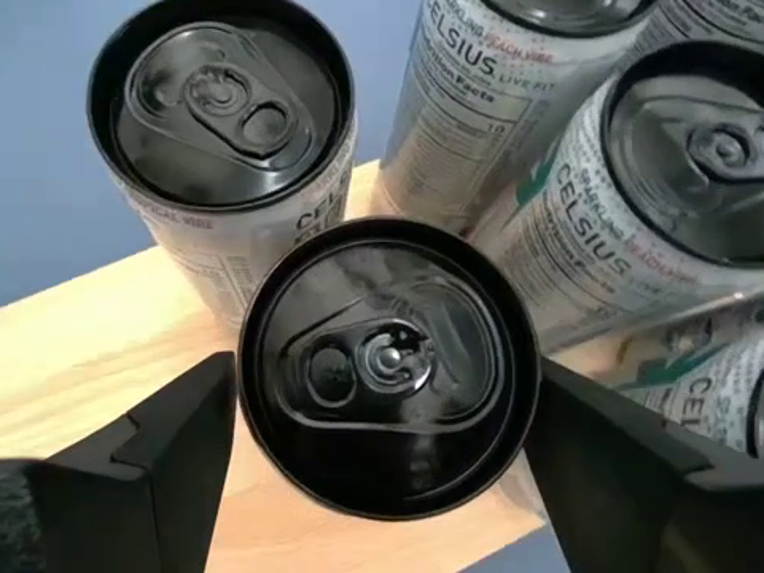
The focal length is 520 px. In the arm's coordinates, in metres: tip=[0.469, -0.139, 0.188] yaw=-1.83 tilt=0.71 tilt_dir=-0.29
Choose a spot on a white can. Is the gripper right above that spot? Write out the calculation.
White can: pixel (379, 368)
Spot straight below the gripper: (379, 377)
Gap right in the image ≈ -0.002 m
Gap up in the image ≈ -0.001 m
Image right, in the arm's axes = (cos(yaw), sin(yaw)) = (cos(-1.83), sin(-1.83)) = (-0.256, -0.967)
Image up, in the arm's axes = (-sin(yaw), cos(yaw)) = (0.967, -0.256)
Move = gap right · image right + gap up · image up = -0.002 · (-0.256, -0.967) + (-0.001) · (0.967, -0.256) = (0.000, 0.002) m
Goal = tip + move = (0.469, -0.139) + (0.000, 0.002) = (0.469, -0.137) m
Length of the move = √(0.000² + 0.002²) = 0.002 m
Lined up (within 0.02 m)? 0.002 < 0.02, so yes
